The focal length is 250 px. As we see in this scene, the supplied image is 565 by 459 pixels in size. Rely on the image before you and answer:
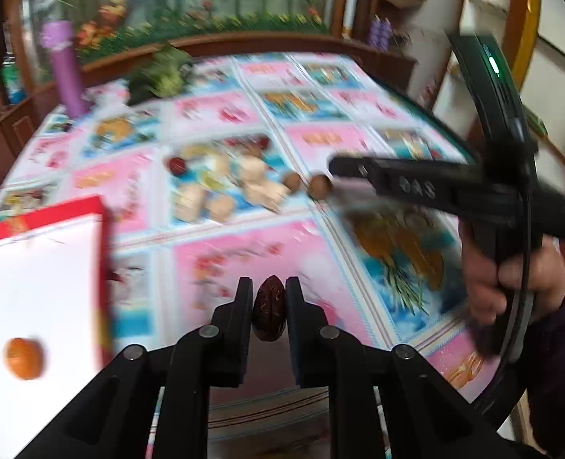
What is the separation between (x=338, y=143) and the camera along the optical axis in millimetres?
301

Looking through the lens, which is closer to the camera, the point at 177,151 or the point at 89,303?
the point at 89,303

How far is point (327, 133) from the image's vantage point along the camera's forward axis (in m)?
0.31

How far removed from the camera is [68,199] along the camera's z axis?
0.664 feet

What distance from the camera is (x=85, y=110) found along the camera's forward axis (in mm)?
333

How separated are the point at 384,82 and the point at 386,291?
22.06 inches

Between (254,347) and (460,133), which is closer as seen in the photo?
(254,347)

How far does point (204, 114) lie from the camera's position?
32.4 centimetres

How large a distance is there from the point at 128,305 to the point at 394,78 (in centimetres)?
175.9

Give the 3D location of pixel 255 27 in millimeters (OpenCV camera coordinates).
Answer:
(-123, -1070, 985)

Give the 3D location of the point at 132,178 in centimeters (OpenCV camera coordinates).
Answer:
(-16.2, -5.5, 23.0)

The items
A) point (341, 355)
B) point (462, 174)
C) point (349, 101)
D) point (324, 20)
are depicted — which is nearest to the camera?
point (341, 355)

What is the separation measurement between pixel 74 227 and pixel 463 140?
1.993 feet

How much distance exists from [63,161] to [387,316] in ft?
1.43

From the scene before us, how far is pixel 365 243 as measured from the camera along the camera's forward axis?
206 mm

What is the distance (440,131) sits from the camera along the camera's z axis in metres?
0.39

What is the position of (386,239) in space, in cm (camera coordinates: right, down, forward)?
(9.4, 0.9, 21.1)

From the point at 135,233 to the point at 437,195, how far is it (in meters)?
0.22

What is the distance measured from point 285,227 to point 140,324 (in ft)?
0.45

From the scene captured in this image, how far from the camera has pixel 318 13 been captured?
101.3 centimetres

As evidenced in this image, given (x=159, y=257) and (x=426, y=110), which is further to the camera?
(x=426, y=110)

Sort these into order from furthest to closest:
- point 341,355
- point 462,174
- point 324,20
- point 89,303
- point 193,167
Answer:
point 324,20 > point 193,167 > point 89,303 > point 462,174 > point 341,355

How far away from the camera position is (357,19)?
1.12 meters
